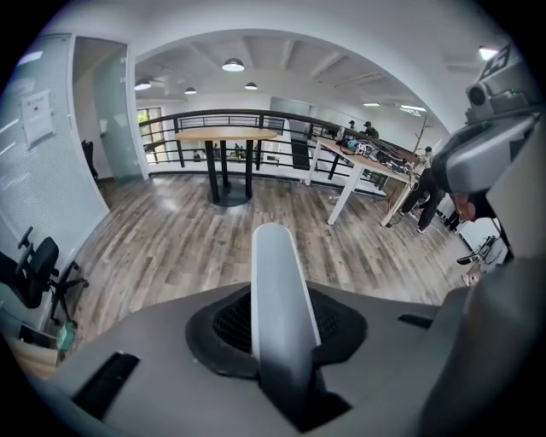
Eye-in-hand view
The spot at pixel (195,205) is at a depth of 1.32 m.
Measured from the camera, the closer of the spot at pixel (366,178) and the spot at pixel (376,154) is the spot at pixel (376,154).
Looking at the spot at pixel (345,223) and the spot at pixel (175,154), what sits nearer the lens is the spot at pixel (345,223).
